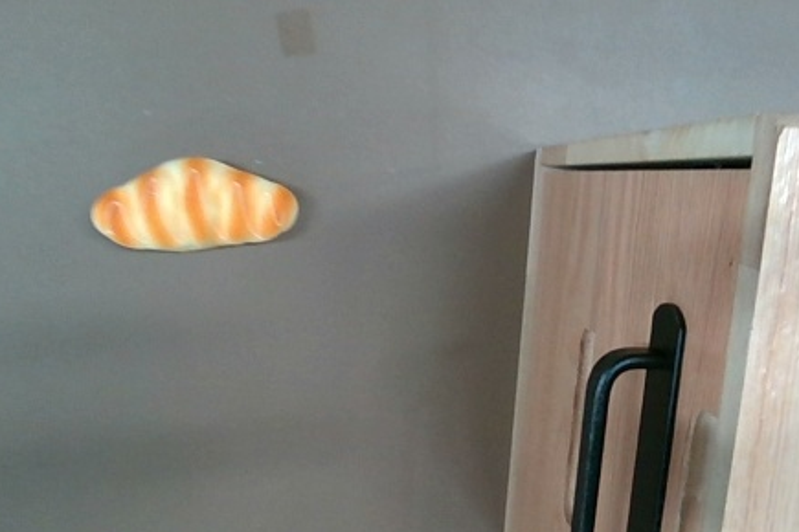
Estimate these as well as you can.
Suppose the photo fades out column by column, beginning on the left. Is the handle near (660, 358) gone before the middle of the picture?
no

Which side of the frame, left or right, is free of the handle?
left

